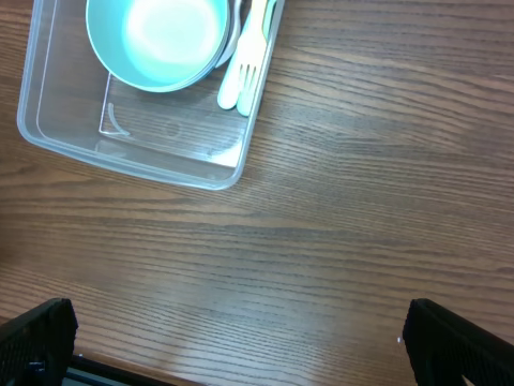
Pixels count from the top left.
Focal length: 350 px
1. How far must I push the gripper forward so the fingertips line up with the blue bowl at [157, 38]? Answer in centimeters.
29.0 cm
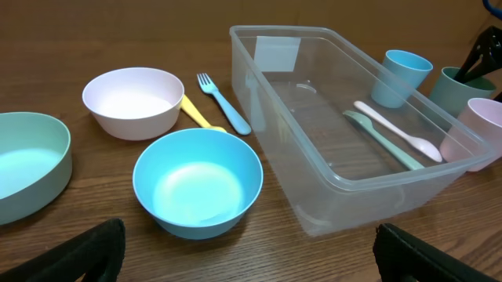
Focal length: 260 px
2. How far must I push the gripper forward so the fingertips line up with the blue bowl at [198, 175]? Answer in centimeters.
16.9 cm
